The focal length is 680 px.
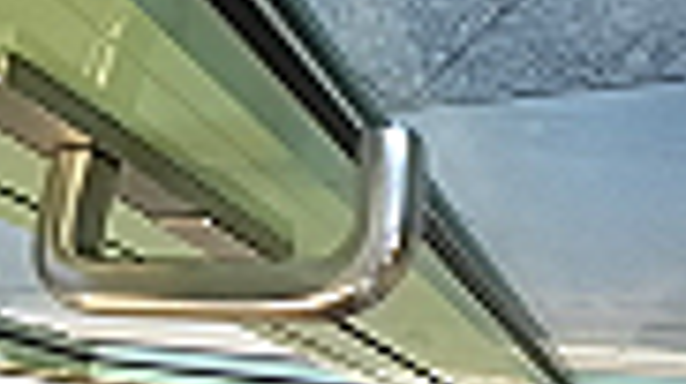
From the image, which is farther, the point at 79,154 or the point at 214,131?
the point at 214,131

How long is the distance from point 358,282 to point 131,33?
0.116 meters

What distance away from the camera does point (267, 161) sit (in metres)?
0.319

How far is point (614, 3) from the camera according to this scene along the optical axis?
106.3 cm

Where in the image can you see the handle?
(214, 282)

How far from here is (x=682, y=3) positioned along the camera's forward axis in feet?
3.499

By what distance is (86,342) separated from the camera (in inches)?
56.47

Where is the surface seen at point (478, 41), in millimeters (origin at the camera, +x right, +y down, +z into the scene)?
(207, -235, 1073)

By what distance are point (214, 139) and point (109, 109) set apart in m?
0.054

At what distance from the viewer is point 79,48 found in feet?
0.730

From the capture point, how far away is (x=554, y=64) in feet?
3.495

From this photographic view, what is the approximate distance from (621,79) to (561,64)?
0.088 meters

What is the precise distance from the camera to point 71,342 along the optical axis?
1396mm

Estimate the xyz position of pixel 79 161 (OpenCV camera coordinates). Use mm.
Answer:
(-99, -11, 247)

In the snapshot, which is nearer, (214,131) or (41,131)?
(41,131)

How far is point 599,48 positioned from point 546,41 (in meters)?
0.078

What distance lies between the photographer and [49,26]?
0.692 ft
